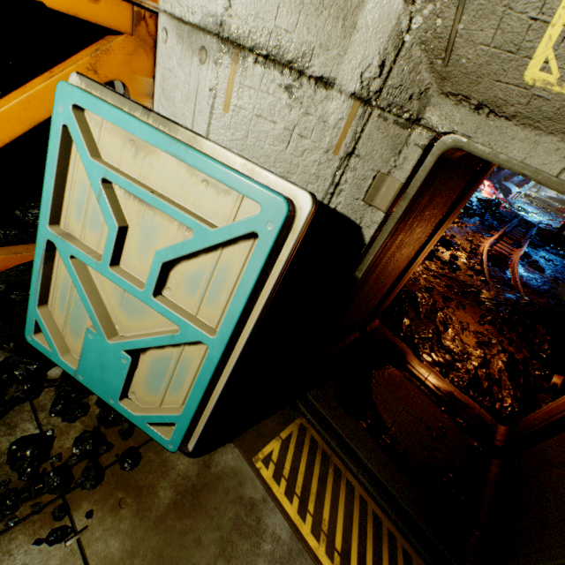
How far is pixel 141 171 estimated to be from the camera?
5.19ft

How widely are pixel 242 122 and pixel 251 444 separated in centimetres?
237

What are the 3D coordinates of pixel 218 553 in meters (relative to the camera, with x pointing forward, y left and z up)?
(1.81, 0.41, -1.74)

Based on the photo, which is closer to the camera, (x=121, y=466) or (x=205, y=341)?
(x=205, y=341)

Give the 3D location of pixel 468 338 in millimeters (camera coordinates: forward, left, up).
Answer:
(4473, -2942, -888)

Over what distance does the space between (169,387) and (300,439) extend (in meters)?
1.28

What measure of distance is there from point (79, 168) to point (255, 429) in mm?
2322

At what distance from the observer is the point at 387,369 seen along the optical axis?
3.46m

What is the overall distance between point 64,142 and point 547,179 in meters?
2.52

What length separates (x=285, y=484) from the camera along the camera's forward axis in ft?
7.24

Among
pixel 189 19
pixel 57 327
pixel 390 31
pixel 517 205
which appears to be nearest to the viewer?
pixel 390 31

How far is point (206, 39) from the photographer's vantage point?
143cm

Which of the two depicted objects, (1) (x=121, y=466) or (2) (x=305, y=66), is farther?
(1) (x=121, y=466)

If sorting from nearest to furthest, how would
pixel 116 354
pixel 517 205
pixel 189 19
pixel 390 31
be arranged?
1. pixel 390 31
2. pixel 189 19
3. pixel 116 354
4. pixel 517 205

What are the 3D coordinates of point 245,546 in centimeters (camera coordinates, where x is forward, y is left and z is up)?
(188, 24, -176)

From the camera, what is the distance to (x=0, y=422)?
6.39ft

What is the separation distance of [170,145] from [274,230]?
0.68 m

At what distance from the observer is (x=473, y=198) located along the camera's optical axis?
14.3 meters

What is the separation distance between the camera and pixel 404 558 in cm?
207

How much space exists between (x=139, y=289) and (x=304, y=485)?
195 centimetres

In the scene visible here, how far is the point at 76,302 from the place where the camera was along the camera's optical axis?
2.01 metres

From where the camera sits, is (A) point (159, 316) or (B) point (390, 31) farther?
(A) point (159, 316)

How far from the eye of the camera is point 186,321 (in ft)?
5.36
